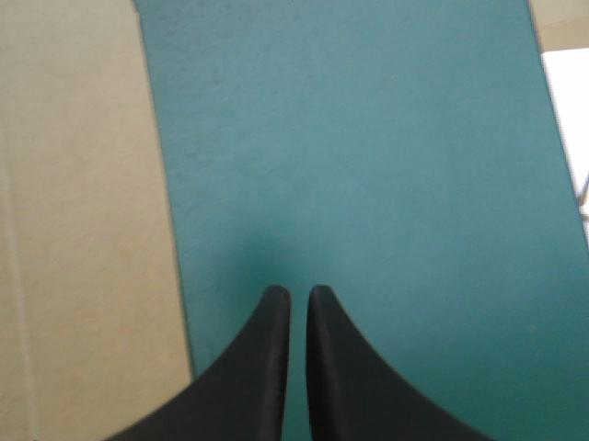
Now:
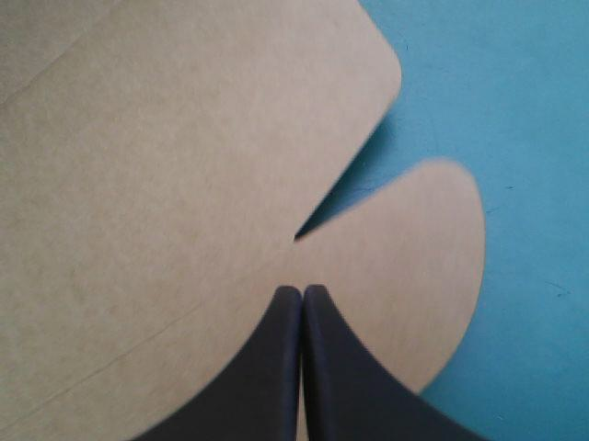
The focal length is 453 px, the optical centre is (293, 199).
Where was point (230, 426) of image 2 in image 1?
on the gripper
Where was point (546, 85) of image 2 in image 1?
[302, 202]
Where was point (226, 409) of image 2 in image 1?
on the gripper
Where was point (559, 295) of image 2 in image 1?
hidden
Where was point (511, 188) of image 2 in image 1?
hidden
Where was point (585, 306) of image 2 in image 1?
hidden
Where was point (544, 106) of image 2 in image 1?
[302, 220]
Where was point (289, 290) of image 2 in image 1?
on the gripper
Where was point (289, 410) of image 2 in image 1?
on the gripper
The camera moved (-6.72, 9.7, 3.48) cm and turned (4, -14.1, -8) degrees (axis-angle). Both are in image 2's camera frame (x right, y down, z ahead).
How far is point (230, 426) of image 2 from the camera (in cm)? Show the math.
In image 1: it moves with the camera, so can't triangulate
Depth: about 6.1 cm
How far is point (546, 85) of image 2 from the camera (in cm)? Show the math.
In image 1: (302, 202)
Lens distortion: small
With the camera's turn undone = (302, 202) rotated by (-4, 14.1, 8) degrees = (413, 244)
Parallax in y = 244 - 85 = 159 px
Pixels from centre = 244 - 199 = 45 px
Depth = (focal length * move down - pixels from centre * move ahead) / parallax = (453 * 9.7 - 45 * 3.48) / 159 = (4394.1 - 156.6) / 159 = 4237.5 / 159 = 26.7 cm
